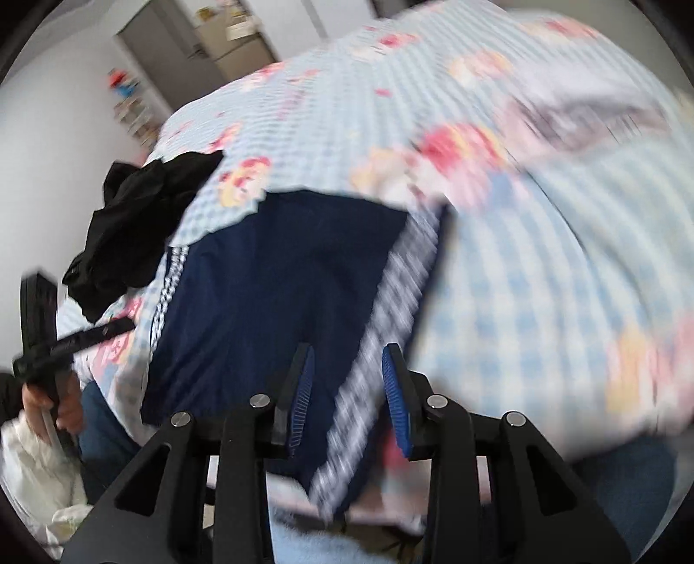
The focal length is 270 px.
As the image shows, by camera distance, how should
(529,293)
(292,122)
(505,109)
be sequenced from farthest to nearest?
(292,122)
(505,109)
(529,293)

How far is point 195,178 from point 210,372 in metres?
0.461

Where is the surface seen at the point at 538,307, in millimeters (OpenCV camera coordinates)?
(138, 17, 154)

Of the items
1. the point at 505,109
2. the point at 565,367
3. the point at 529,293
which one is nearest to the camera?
the point at 565,367

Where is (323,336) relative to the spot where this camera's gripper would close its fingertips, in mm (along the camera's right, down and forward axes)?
(-18, 5, 72)

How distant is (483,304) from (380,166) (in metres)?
0.218

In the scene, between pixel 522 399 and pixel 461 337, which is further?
pixel 461 337

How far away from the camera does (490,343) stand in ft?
0.523

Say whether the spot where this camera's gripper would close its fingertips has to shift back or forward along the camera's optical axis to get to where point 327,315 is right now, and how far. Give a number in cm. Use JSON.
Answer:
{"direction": "forward", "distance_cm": 8.0}

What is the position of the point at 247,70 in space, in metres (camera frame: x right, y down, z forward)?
(-0.790, -1.726, 1.541)

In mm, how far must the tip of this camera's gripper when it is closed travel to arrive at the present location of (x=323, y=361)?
69

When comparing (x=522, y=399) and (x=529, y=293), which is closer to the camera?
(x=522, y=399)

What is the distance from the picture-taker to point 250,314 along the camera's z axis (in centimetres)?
24.0

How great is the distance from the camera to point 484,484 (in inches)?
4.48

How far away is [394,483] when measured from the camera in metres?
0.140

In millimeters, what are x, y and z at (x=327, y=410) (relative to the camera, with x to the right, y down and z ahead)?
(-13, 91, 175)

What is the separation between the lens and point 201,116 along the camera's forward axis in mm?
968

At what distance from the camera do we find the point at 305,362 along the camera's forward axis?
10.4cm

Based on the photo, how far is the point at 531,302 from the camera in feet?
0.520

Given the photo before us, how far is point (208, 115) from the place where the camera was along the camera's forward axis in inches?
36.37

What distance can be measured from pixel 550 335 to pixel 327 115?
1.708ft

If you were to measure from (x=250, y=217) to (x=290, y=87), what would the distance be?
23.93 inches

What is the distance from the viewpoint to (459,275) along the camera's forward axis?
0.644 feet

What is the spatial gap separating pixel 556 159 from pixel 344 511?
0.377 metres

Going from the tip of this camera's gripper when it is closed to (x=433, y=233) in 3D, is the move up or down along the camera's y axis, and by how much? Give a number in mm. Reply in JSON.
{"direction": "up", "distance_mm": 78}

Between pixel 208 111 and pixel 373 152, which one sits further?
pixel 208 111

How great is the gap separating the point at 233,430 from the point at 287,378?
0.032 metres
